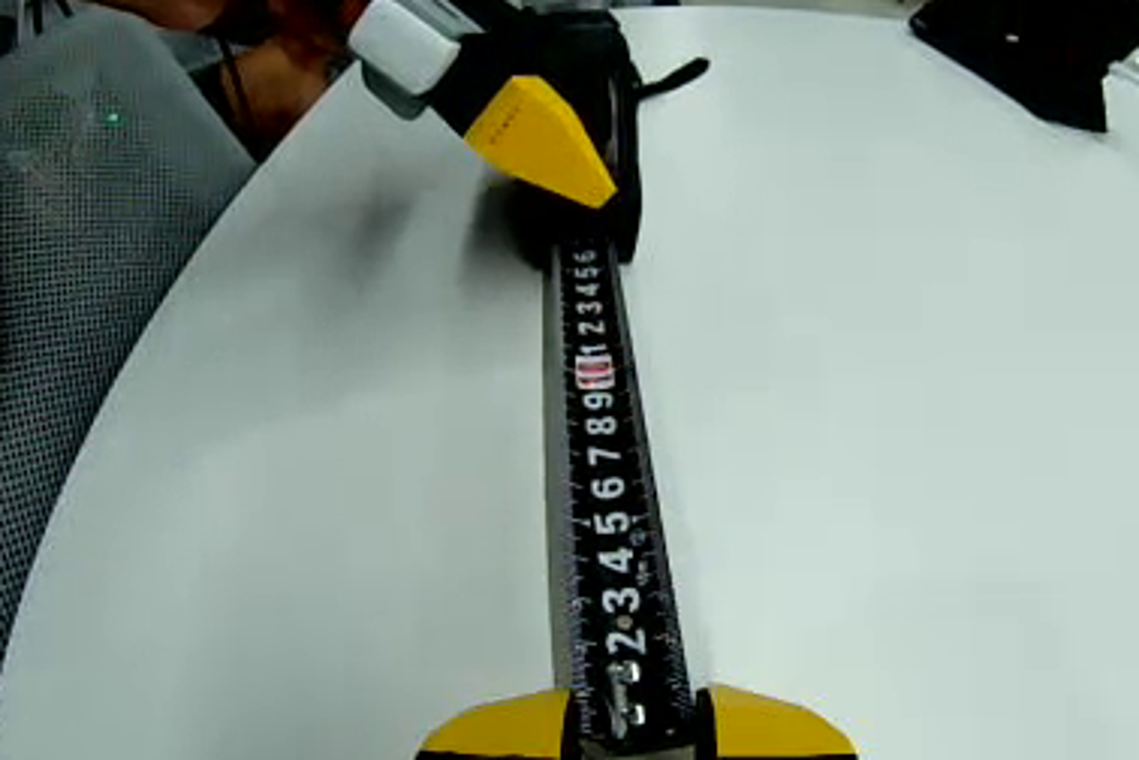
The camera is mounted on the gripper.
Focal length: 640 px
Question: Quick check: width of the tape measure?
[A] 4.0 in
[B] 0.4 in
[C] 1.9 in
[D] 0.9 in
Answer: D

